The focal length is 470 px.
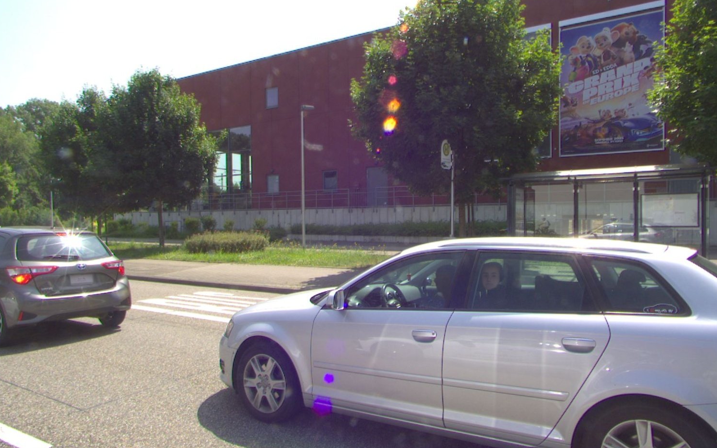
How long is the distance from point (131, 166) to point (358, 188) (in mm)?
13084

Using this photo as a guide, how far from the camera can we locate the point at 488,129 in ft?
41.0

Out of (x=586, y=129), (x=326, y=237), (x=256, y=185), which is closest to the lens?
(x=586, y=129)

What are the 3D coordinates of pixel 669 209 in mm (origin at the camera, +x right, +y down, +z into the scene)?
(7622, -351, 11611)

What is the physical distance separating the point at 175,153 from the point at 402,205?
12845 millimetres

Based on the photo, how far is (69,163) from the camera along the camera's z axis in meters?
23.9

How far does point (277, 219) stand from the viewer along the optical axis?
3057 cm

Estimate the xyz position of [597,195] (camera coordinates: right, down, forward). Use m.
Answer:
(11.33, -1.29, 22.47)

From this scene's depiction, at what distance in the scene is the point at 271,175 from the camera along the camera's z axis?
33115mm

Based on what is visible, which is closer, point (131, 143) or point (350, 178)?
point (131, 143)

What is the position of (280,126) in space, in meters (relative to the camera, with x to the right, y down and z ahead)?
(-5.36, -6.44, 32.56)

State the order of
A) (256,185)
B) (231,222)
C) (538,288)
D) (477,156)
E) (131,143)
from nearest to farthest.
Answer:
(538,288), (477,156), (131,143), (231,222), (256,185)

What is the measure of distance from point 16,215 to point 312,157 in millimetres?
59837

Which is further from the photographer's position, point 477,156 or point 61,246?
point 477,156

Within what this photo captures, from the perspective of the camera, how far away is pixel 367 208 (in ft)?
88.7

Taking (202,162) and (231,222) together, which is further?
(231,222)

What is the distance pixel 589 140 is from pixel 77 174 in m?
25.7

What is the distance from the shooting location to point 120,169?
20.7 meters

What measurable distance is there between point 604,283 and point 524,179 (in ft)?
32.0

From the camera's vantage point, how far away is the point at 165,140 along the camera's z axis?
69.3 ft

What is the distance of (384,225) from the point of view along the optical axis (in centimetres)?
2582

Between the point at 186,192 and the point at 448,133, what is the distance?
1449 cm

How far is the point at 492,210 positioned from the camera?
23383 mm
